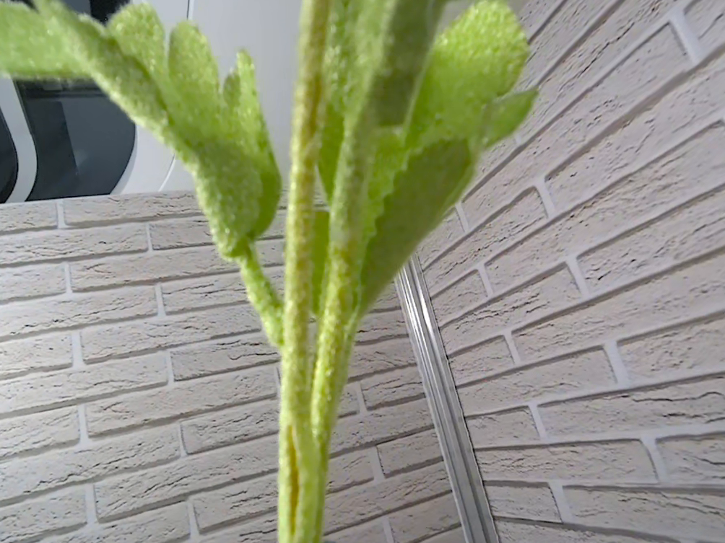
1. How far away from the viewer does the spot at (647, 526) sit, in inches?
21.6 inches
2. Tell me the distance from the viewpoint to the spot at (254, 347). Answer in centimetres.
71.6 centimetres
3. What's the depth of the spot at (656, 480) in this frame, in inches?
21.2 inches
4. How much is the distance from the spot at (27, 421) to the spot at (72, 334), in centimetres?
11.6 centimetres
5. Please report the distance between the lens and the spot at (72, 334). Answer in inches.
24.1 inches
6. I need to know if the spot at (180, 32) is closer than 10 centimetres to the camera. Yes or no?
yes
